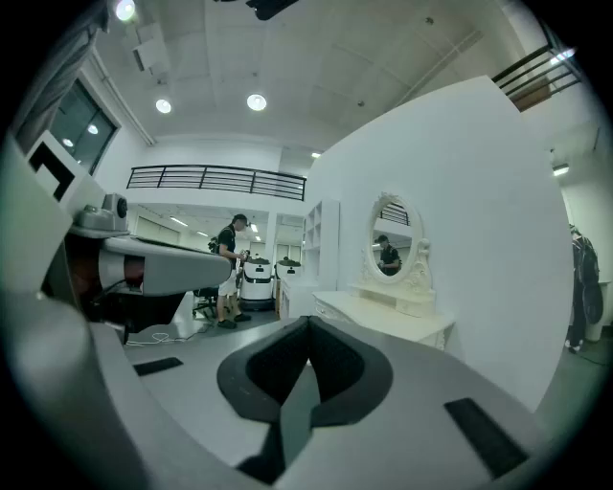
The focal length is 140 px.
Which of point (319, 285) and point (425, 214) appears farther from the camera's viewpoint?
point (319, 285)

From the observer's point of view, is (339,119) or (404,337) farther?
(339,119)

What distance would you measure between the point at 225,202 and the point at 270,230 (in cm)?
151.7

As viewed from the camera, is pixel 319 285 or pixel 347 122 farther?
pixel 347 122

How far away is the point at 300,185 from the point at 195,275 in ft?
14.766

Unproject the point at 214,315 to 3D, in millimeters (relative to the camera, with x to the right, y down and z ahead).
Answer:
(-1721, 1242, 2183)

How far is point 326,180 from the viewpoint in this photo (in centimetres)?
246.6

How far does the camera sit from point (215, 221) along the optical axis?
172.41 inches

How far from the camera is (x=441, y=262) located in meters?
0.621

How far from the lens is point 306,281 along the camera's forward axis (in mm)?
2043

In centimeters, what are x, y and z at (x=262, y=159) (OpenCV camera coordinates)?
(-146.6, -274.6, 401.9)

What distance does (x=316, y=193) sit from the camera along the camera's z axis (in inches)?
116.29

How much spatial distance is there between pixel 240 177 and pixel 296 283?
12.035ft

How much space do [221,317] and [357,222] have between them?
8.034 ft

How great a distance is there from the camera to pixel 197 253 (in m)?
0.094

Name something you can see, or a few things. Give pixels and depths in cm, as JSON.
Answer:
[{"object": "table", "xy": [384, 311], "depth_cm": 74.3}]

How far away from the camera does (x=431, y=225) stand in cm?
69.4

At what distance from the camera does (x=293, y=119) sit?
3493 millimetres
